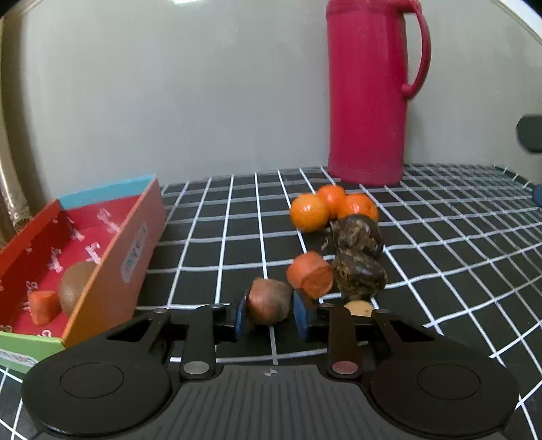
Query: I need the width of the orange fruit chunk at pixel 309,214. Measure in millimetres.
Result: 39 mm
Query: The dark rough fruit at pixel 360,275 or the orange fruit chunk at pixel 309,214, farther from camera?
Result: the orange fruit chunk
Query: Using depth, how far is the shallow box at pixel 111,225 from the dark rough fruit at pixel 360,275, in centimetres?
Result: 30.8 cm
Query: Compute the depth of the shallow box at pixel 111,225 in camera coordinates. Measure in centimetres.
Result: 29.4 cm
